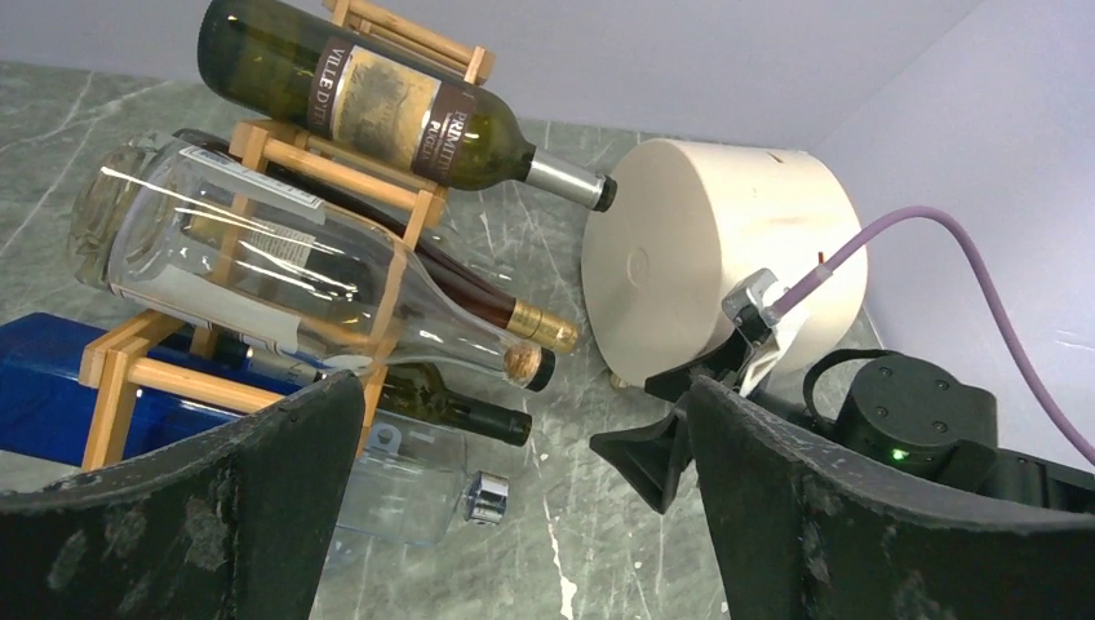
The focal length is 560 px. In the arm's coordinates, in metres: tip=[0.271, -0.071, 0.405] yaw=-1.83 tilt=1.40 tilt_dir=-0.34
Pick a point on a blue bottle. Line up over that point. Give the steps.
Blue bottle: pixel (47, 406)
Where the gripper would land: (386, 510)
Offset right in the picture ≈ -0.192 m
Offset up in the picture ≈ 0.043 m
Picture right, in the arm's axes = (cos(yaw), sin(yaw)) = (cos(-1.83), sin(-1.83)) = (-0.256, -0.967)
Picture up, in the arm's axes = (-sin(yaw), cos(yaw)) = (0.967, -0.256)
Move = offset right * picture right + offset up * picture up = -0.192 * (-0.256, -0.967) + 0.043 * (0.967, -0.256) = (0.091, 0.175) m
Goal = tip + move = (0.271, -0.071) + (0.091, 0.175) = (0.362, 0.104) m
Length of the move = sqrt(0.091^2 + 0.175^2) = 0.197 m
Lined up before moving (within 0.02 m)? 0.197 >= 0.02, so no
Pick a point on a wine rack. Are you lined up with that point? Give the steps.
Wine rack: pixel (119, 371)
Where the gripper would land: (386, 510)
Offset right in the picture ≈ -0.138 m
Offset up in the picture ≈ 0.041 m
Picture right, in the arm's axes = (cos(yaw), sin(yaw)) = (cos(-1.83), sin(-1.83)) = (-0.256, -0.967)
Picture up, in the arm's axes = (-sin(yaw), cos(yaw)) = (0.967, -0.256)
Move = offset right * picture right + offset up * picture up = -0.138 * (-0.256, -0.967) + 0.041 * (0.967, -0.256) = (0.075, 0.123) m
Goal = tip + move = (0.271, -0.071) + (0.075, 0.123) = (0.346, 0.052) m
Length of the move = sqrt(0.075^2 + 0.123^2) = 0.144 m
Lined up (within 0.02 m)? 0.144 >= 0.02, so no
